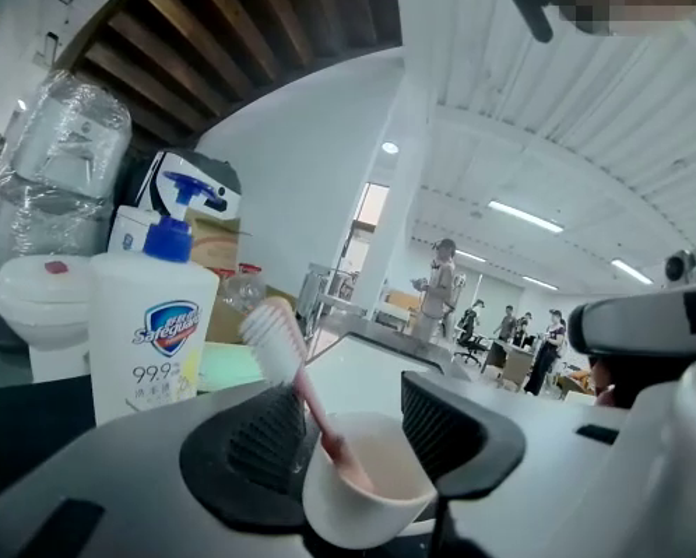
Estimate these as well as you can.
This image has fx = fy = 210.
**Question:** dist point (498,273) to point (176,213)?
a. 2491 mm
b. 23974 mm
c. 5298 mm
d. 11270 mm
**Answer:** c

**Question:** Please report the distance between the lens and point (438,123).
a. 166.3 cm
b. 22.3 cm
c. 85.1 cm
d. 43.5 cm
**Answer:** a

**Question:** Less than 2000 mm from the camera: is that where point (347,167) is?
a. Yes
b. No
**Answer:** a

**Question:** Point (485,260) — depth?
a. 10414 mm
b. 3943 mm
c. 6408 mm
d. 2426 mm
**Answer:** b

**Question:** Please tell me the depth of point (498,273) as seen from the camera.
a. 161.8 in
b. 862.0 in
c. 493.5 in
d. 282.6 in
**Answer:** a

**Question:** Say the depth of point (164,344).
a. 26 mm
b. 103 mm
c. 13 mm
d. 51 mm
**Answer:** b

